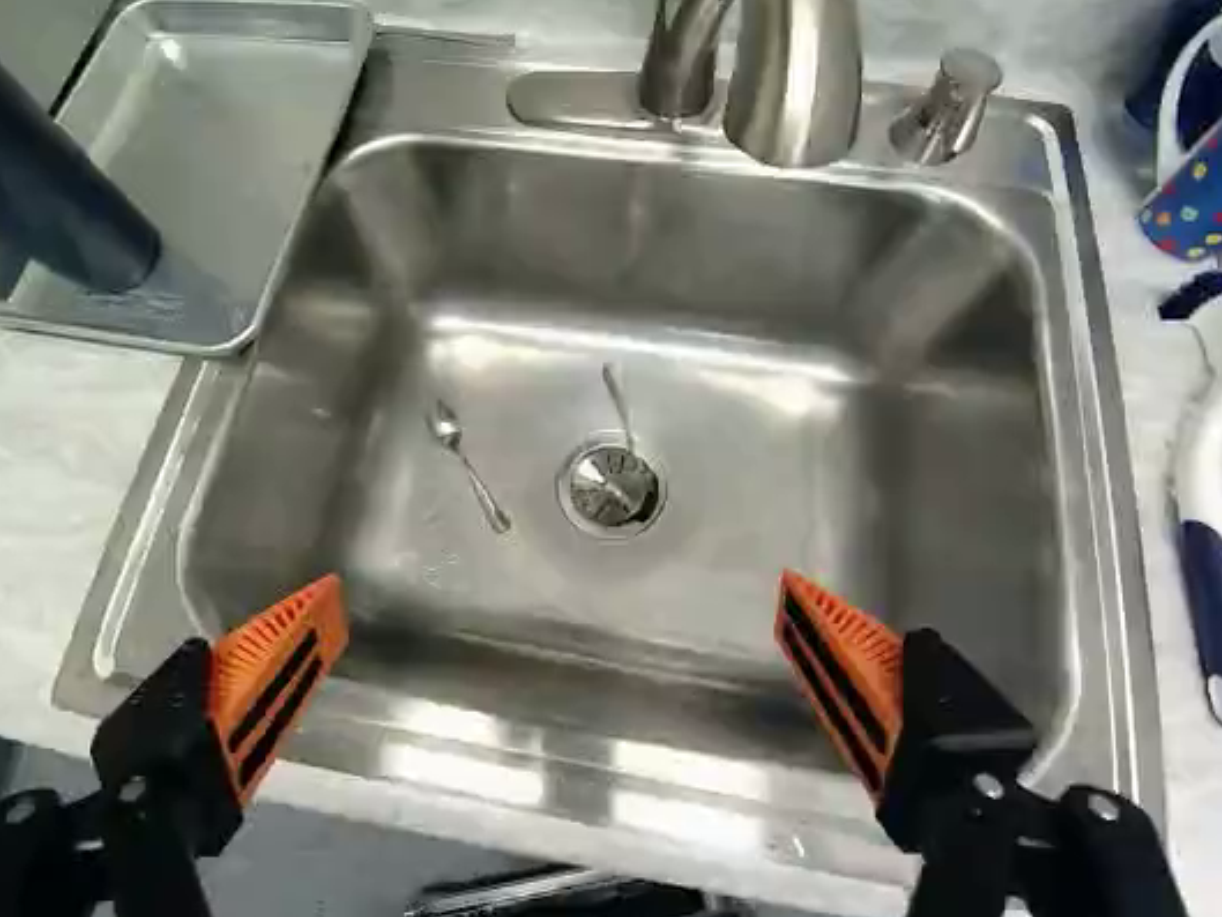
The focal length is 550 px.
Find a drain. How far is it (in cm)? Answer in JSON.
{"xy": [613, 495], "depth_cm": 56.0}
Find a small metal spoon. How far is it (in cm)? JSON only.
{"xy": [444, 421], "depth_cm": 57.7}
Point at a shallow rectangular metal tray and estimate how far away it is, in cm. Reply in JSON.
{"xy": [206, 105], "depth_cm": 45.7}
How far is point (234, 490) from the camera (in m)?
0.382
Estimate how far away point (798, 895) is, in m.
0.278
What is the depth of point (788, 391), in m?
0.563
